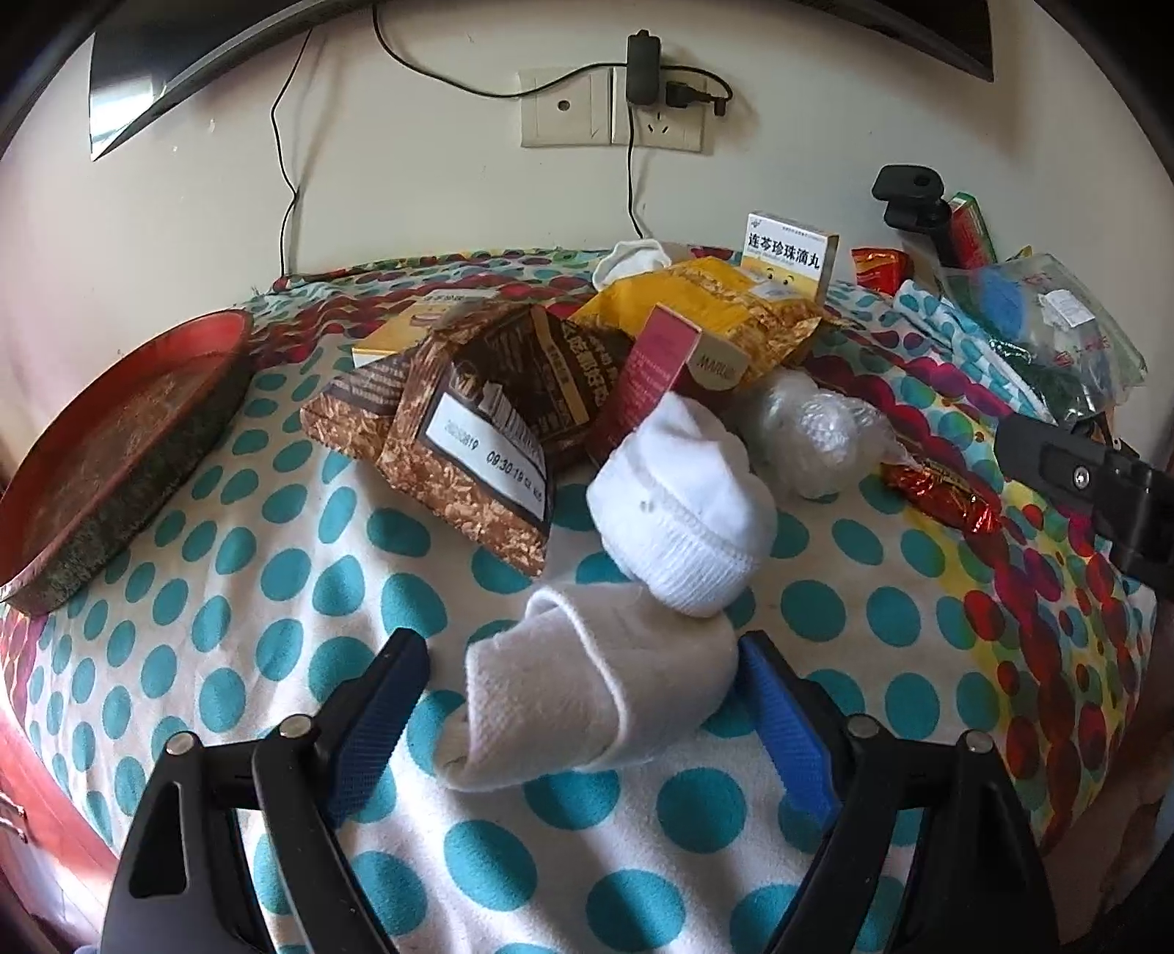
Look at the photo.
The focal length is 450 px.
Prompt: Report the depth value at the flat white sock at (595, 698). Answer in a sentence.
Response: Seen from the camera, the flat white sock at (595, 698) lies at a depth of 3.5 in.

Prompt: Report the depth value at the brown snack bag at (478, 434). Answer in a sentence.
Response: Seen from the camera, the brown snack bag at (478, 434) lies at a depth of 5.2 in.

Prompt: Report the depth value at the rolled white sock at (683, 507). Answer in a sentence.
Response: Seen from the camera, the rolled white sock at (683, 507) lies at a depth of 4.1 in.

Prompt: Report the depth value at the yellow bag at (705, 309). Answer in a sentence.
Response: Seen from the camera, the yellow bag at (705, 309) lies at a depth of 7.4 in.

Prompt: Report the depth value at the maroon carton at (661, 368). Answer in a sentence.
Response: Seen from the camera, the maroon carton at (661, 368) lies at a depth of 5.6 in.

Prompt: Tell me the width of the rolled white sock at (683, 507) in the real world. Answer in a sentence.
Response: The true width of the rolled white sock at (683, 507) is 1.9 in.

